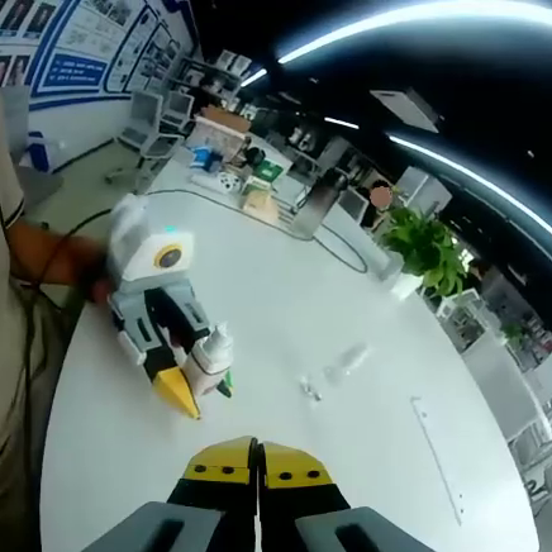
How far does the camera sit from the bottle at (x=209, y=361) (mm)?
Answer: 194 millimetres
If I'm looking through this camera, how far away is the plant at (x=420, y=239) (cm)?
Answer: 73.7 centimetres
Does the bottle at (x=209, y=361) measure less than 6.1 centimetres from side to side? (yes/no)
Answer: yes
